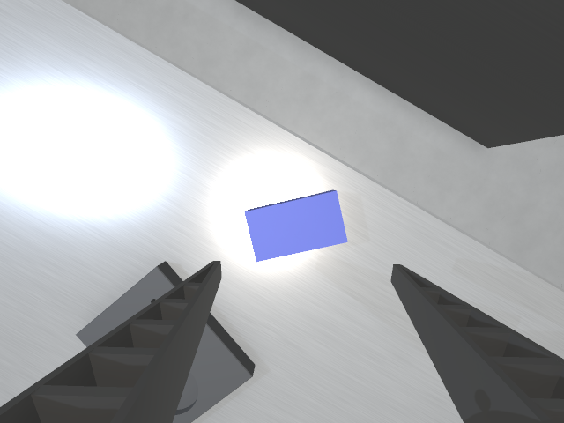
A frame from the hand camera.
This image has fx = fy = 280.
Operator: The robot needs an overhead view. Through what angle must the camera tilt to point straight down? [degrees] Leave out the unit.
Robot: 6
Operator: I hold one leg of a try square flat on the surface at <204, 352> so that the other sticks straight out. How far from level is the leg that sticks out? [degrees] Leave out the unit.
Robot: 90
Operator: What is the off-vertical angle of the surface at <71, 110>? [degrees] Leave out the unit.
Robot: 90
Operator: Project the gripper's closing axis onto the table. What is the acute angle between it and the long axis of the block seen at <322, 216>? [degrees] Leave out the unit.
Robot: 14
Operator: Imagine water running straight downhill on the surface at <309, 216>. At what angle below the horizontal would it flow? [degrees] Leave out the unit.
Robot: 0
